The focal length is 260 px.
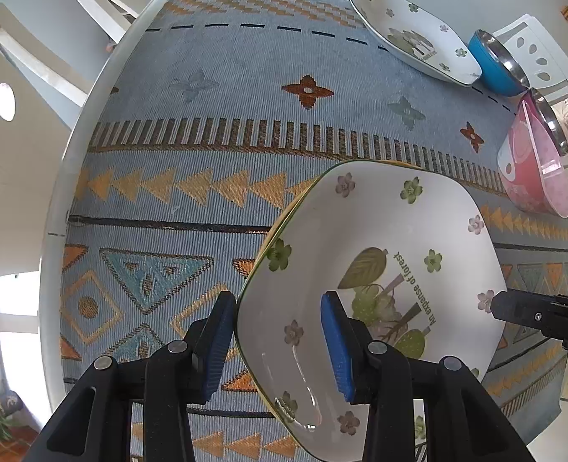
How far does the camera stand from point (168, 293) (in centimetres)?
15.0

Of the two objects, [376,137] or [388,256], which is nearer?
[388,256]

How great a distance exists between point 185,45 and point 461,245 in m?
0.30

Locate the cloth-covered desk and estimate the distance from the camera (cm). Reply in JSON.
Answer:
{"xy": [197, 120], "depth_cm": 17.8}

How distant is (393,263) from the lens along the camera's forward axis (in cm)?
15.7

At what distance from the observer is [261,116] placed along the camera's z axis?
18.6 centimetres

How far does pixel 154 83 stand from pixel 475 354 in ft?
1.13

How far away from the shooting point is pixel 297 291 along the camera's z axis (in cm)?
13.4

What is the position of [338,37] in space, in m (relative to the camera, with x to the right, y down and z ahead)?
(0.062, -0.215, 0.223)

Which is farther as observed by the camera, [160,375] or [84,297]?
[84,297]

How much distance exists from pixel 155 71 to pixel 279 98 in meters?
0.12

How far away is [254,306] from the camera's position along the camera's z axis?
114 millimetres

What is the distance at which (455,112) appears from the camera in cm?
22.6

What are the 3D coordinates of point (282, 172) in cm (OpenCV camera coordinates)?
(-0.1, -4.1, 17.8)

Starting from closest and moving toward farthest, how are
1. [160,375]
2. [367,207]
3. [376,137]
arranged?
1. [160,375]
2. [367,207]
3. [376,137]

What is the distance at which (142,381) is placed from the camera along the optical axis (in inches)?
2.43

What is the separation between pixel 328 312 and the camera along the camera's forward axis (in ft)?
0.33

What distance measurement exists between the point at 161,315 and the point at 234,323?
0.07 meters
